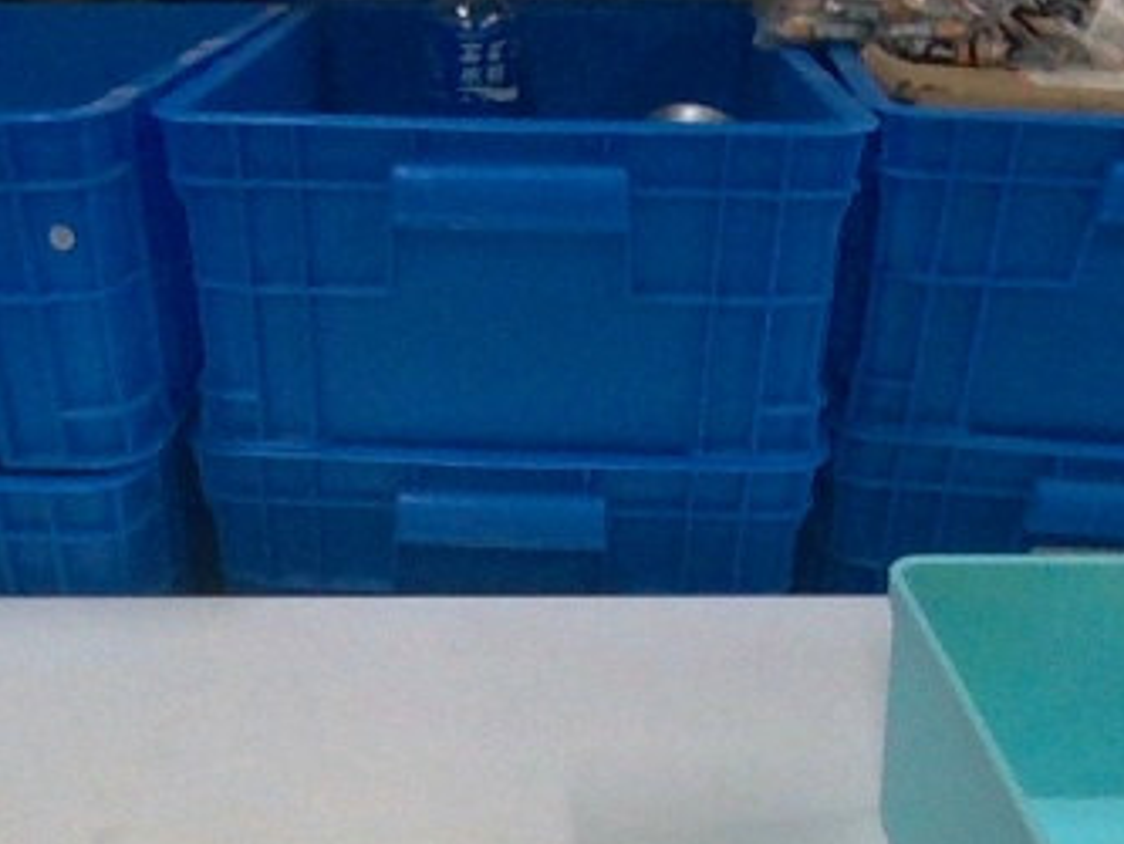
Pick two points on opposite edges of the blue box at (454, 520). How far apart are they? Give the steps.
Actual span ≈ 29.0 cm
Edge pixels: (215, 514), (799, 531)
Span in the image = √((799 − 215)² + (531 − 514)²) = 584 px
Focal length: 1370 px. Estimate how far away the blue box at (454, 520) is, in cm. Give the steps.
Distance = focal length × actual span ÷ span in the image = 1370 × 29.0 ÷ 584 = 68.0 cm
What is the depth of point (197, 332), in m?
0.677
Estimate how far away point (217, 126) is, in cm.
58.2
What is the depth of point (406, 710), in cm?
56.1
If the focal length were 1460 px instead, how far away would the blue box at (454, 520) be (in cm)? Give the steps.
Distance = focal length × actual span ÷ span in the image = 1460 × 29.0 ÷ 584 = 72.5 cm
